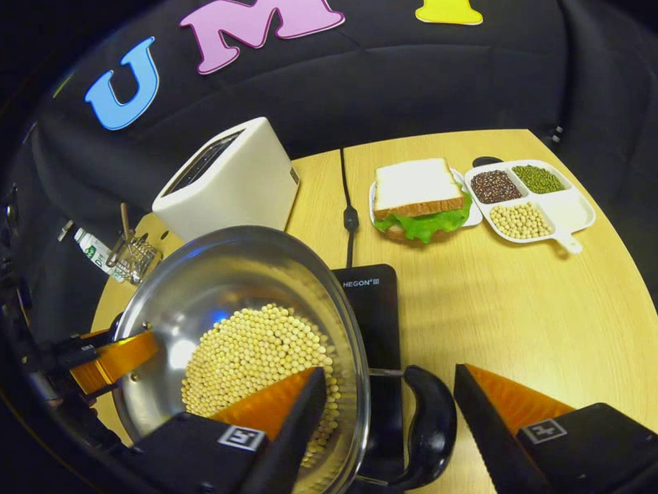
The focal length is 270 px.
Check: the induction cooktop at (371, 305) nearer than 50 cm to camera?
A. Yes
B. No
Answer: A. Yes
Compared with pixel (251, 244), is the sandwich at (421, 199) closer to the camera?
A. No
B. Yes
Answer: A. No
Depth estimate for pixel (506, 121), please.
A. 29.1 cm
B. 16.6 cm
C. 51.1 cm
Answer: C. 51.1 cm
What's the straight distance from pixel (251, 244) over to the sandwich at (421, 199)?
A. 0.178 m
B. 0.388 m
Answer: A. 0.178 m
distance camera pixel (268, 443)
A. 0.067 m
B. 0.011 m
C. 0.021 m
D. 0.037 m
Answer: A. 0.067 m
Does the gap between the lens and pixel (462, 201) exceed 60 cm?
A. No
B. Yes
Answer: A. No
